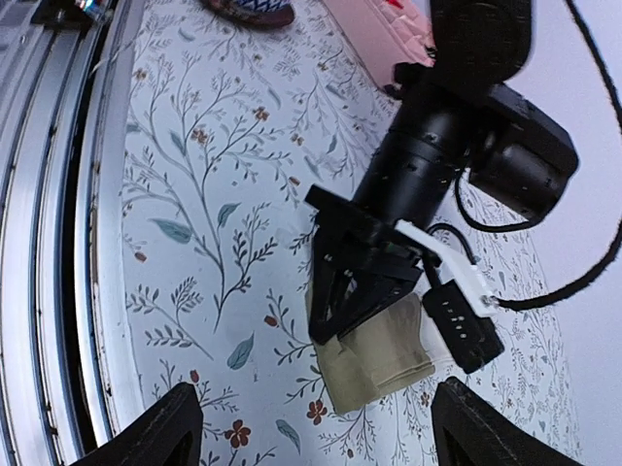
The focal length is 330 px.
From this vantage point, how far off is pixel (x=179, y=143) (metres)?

0.256 metres

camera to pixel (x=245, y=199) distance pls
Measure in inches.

10.6 inches

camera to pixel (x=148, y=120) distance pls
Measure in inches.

9.7 inches

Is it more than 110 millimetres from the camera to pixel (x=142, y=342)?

Yes

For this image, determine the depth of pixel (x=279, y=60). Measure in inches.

14.8 inches

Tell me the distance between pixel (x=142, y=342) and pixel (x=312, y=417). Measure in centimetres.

13.2 centimetres

